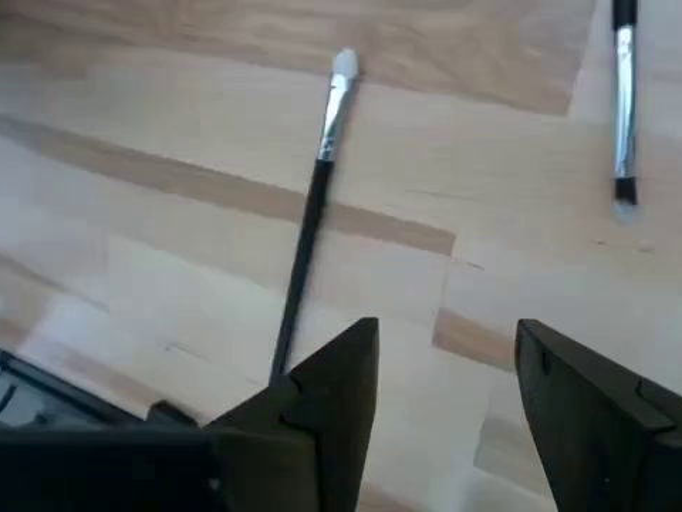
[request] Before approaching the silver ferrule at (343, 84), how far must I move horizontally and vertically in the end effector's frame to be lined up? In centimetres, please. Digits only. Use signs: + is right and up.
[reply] -3.3, 5.6
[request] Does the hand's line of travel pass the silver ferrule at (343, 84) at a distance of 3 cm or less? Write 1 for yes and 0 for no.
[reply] 0
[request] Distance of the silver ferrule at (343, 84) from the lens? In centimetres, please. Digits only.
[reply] 16.2
